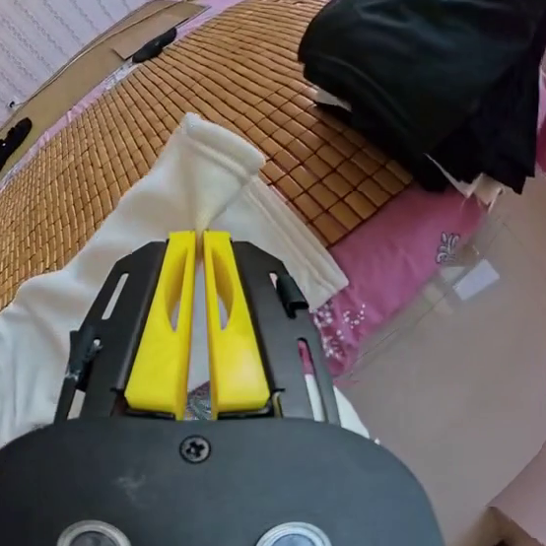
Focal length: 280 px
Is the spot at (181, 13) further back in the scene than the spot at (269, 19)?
Yes.
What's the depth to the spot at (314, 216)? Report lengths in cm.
About 31.4 cm.
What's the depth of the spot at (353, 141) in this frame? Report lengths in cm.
About 33.2 cm.
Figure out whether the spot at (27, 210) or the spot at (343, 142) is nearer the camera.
The spot at (343, 142).
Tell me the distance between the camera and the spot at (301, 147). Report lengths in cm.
About 34.8 cm.
